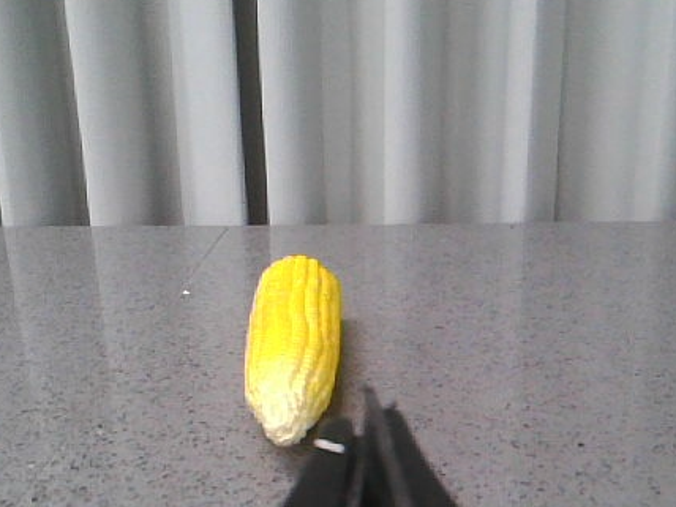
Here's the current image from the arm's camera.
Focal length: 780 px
Seen from the wrist camera, the corn at (x=291, y=357) is offset from the fingertips by 0.03 m to the left.
Counting only the direction the gripper points, the corn at (x=291, y=357) is ahead of the jaw tips by 0.22 m.
